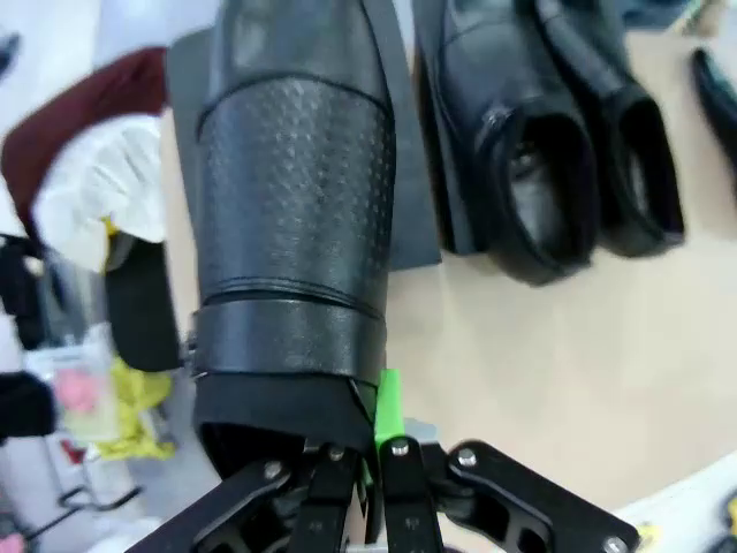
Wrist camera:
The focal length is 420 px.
Between the point at (236, 537) and the held shoe at (294, 196), the object deeper in the scene is the held shoe at (294, 196).
Relative to the camera, the point at (545, 332) sits at a depth of 41.4cm.
Between the point at (538, 163) and the point at (181, 389), the more distant from the lens is the point at (181, 389).
